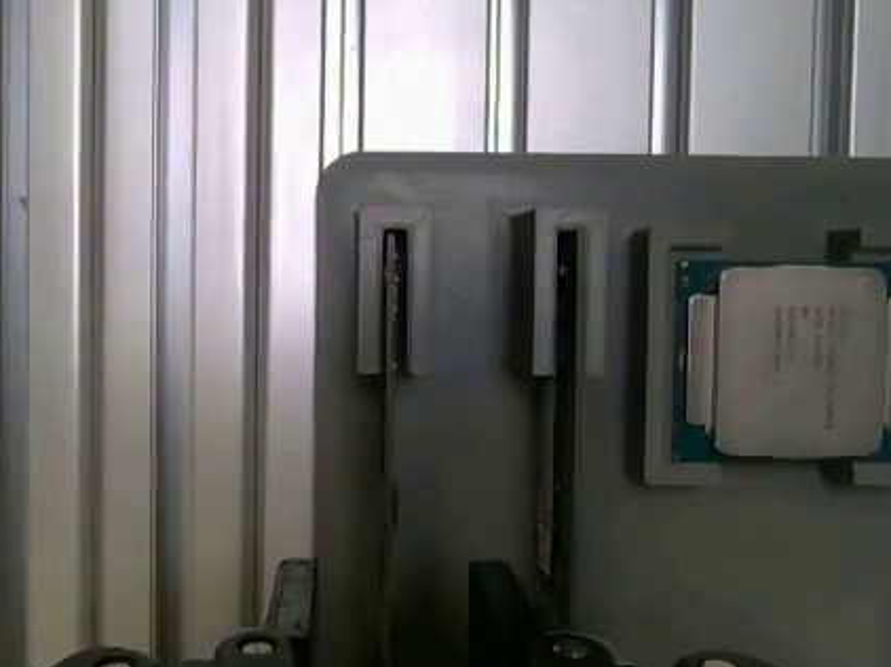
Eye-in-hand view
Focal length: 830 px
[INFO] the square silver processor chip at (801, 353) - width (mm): 38
